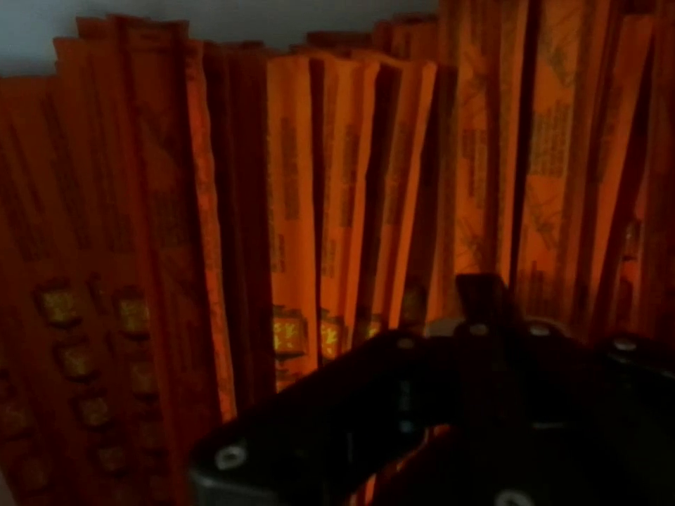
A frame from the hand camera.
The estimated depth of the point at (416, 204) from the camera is 6.6 inches.
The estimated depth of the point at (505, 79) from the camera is 5.9 inches.
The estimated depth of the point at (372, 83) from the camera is 5.9 inches.
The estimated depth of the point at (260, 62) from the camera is 6.2 inches.
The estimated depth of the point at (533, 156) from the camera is 6.2 inches.
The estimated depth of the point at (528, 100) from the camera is 6.1 inches.
